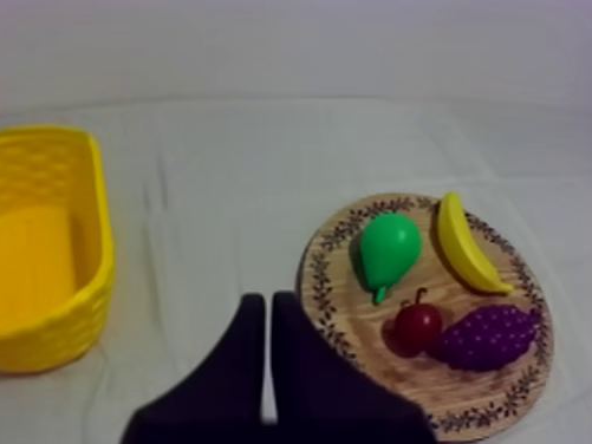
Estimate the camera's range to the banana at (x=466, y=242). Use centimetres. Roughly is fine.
54 centimetres

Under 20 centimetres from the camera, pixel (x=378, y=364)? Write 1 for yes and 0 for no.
0

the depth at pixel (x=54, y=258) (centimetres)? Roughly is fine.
44 centimetres

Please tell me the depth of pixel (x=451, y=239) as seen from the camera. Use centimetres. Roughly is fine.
55 centimetres

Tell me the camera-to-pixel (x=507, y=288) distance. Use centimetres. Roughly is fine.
53 centimetres

